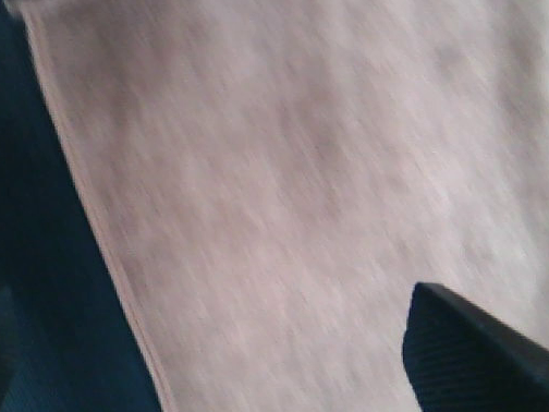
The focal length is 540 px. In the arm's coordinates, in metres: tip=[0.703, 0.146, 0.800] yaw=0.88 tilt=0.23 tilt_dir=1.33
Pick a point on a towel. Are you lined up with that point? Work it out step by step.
Towel: at (301, 183)
Where the gripper would land: (169, 225)
Gap right in the image ≈ 0.047 m
Gap up in the image ≈ 0.013 m
Image right, in the arm's axes = (cos(yaw), sin(yaw)) = (cos(0.88), sin(0.88)) = (0.637, 0.771)
Image up, in the arm's axes = (-sin(yaw), cos(yaw)) = (-0.771, 0.637)
Move = gap right · image right + gap up · image up = 0.047 · (0.637, 0.771) + 0.013 · (-0.771, 0.637) = (0.020, 0.045) m
Target = tip + move = (0.703, 0.146) + (0.020, 0.045) = (0.723, 0.191) m
Length of the move = √(0.020² + 0.045²) = 0.049 m
Lined up (within 0.02 m)? 0.049 ≥ 0.02, so no
